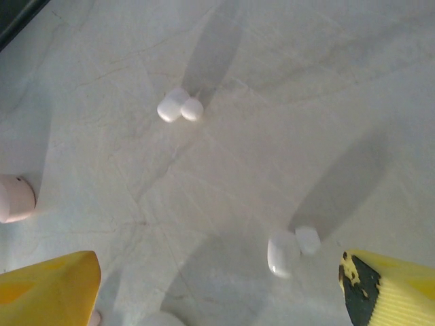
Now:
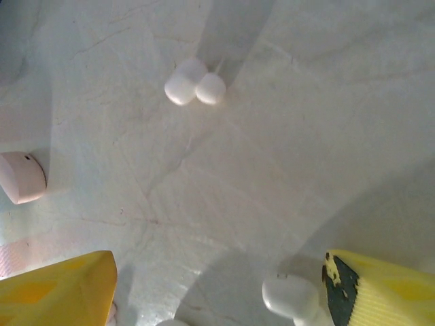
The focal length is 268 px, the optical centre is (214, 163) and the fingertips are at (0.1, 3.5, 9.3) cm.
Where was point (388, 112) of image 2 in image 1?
[310, 120]
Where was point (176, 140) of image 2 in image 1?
[164, 151]
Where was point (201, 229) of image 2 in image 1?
[184, 223]
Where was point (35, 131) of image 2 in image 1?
[28, 154]
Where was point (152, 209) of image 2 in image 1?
[141, 212]
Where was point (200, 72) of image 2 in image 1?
[184, 97]
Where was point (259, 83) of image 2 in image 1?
[227, 104]
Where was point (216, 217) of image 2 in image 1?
[196, 211]
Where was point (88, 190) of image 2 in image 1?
[79, 204]
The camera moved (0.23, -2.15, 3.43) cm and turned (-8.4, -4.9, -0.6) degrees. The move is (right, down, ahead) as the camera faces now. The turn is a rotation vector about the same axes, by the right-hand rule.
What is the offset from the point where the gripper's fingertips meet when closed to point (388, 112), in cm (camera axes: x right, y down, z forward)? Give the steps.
In image 1: (310, 120)
Lens distortion: small
Without the rotation = (310, 120) rotated by (8.4, 4.9, 0.6) degrees = (342, 77)
Parallax in x = 342 − 388 = -46 px
Pixels from centre = 342 − 214 = 128 px
Depth = (focal length × move right − pixels from centre × move ahead) ÷ parallax = (268 × 0.23 − 128 × 3.43) ÷ (-46) = (61.64 − 439.04) ÷ (-46) = -377.4 ÷ (-46) = 8.2 cm
Right of the camera = (x − centre x) × depth ÷ focal length = (388 − 214) × 8.2 ÷ 268 = 5.3 cm
Down from the camera = (y − centre y) × depth ÷ focal length = (112 − 163) × 8.2 ÷ 268 = -1.6 cm
From the fingertips = (right, down, depth) − fingertips = (5.3, -1.6, 8.2) − (0.1, 3.5, 9.3) = (5.2, -5.1, -1.1) cm
Between the fingers? no
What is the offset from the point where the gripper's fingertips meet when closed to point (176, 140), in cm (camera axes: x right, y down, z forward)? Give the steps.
In image 1: (164, 151)
Lens distortion: small
Without the rotation = (164, 151) rotated by (8.4, 4.9, 0.6) degrees = (187, 111)
Parallax in y = 111 − 140 = -29 px
Pixels from centre = 111 − 163 = -52 px
Depth = (focal length × move down − pixels from centre × move ahead) ÷ parallax = (268 × (-2.15) − (-52) × 3.43) ÷ (-29) = (-576.2 − (-178.36)) ÷ (-29) = -397.84 ÷ (-29) = 13.7 cm
Right of the camera = (x − centre x) × depth ÷ focal length = (176 − 214) × 13.7 ÷ 268 = -1.9 cm
Down from the camera = (y − centre y) × depth ÷ focal length = (140 − 163) × 13.7 ÷ 268 = -1.2 cm
From the fingertips = (right, down, depth) − fingertips = (-1.9, -1.2, 13.7) − (0.1, 3.5, 9.3) = (-2.0, -4.7, 4.4) cm
Between the fingers? no
